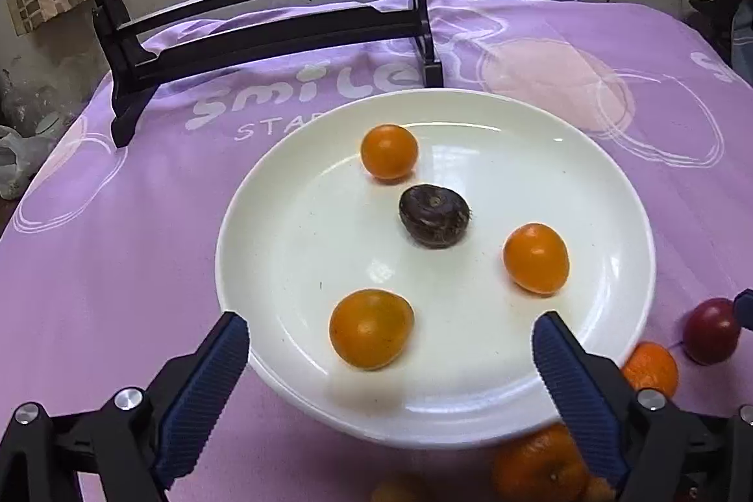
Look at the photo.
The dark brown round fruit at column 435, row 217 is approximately 4.2cm in width.
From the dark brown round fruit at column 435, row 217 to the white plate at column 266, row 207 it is 11.1cm.
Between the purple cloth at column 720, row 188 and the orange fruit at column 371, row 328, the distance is 30.5cm.
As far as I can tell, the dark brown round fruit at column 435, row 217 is 22.7cm from the camera.
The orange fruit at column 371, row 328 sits 17.7cm from the camera.
